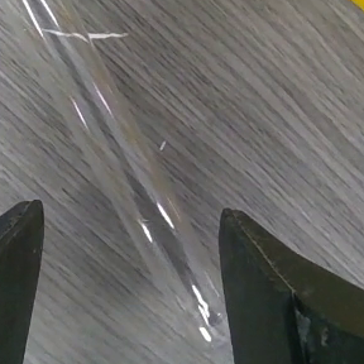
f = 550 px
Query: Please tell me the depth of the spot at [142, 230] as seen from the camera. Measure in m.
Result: Roughly 0.177 m.
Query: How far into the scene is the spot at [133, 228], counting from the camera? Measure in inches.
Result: Roughly 6.9 in.
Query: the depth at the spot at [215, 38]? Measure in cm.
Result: Roughly 16.9 cm.
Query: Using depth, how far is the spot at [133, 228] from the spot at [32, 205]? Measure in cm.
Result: Roughly 4.3 cm.
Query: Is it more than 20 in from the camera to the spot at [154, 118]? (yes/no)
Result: No.
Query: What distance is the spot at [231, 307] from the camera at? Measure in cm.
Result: Roughly 12.8 cm.
